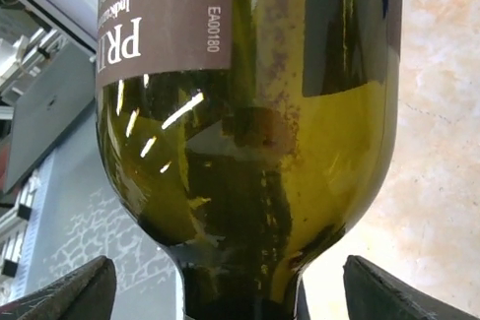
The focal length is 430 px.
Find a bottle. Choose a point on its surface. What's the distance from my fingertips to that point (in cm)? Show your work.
Where the fingertips would meet: at (230, 264), depth: about 14.9 cm
Bottle: at (248, 52), depth: about 8.9 cm
Forward = object depth - fingertip depth = 8.9 - 14.9 = -6.0 cm
Right of the fingertips: about 0.5 cm
Down from the fingertips: about -5.3 cm
Straight-line distance = sqrt(forward^2 + right^2 + down^2) = sqrt((-6.0)^2 + 0.5^2 + (-5.3)^2) = 8.0 cm
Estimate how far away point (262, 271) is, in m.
0.104
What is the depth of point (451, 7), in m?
0.403
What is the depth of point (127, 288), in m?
0.521
